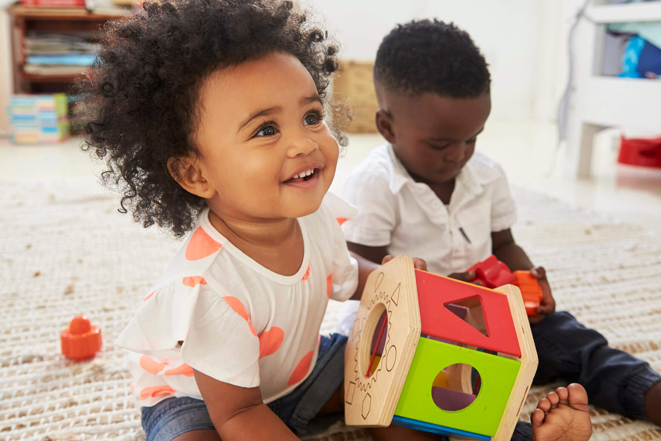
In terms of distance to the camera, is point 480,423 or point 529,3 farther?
point 529,3

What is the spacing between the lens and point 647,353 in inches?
34.2

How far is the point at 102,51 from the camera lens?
61 cm

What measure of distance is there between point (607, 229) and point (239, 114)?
117 centimetres

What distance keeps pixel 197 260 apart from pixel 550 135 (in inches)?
116

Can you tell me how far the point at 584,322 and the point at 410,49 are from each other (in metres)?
0.51

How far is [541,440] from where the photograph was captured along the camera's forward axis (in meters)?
0.53

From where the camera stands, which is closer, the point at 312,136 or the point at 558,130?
the point at 312,136

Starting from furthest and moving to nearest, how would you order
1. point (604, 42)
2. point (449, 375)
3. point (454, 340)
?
1. point (604, 42)
2. point (449, 375)
3. point (454, 340)

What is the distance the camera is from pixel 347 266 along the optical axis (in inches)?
28.7

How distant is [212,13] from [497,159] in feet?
6.70

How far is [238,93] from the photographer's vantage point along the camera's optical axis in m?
0.55

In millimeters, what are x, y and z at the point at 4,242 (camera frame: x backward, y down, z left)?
(-1398, 47, 707)

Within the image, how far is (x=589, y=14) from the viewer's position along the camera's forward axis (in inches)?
76.7

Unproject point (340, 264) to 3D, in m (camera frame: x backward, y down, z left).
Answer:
(-0.73, 0.05, -0.01)

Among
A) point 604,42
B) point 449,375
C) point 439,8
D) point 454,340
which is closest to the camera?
point 454,340

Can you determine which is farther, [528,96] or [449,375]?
[528,96]

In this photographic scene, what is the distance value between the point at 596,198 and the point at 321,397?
138 centimetres

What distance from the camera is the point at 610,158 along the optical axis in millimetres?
2526

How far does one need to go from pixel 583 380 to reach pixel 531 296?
12cm

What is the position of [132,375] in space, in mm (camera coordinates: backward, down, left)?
(-706, 171, 218)

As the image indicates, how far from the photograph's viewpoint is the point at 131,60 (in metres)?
0.57

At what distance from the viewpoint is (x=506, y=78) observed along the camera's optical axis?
387 cm
